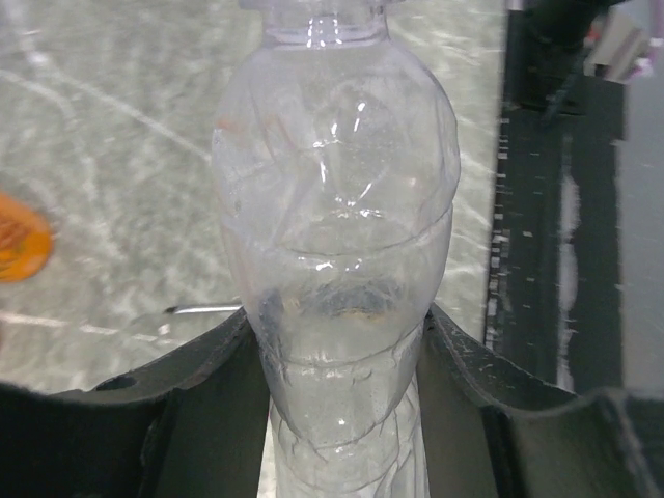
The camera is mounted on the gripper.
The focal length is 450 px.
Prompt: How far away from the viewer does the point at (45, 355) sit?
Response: Approx. 14.1 inches.

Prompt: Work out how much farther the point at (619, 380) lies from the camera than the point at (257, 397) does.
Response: Approx. 9.2 inches.

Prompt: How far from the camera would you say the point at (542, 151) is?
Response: Approx. 16.1 inches.

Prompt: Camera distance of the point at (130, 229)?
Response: Approx. 15.3 inches.

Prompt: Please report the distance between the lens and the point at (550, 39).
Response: Approx. 16.8 inches.

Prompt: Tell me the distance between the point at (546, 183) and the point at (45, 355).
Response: Approx. 17.5 inches.

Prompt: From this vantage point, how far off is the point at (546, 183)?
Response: Approx. 15.8 inches.

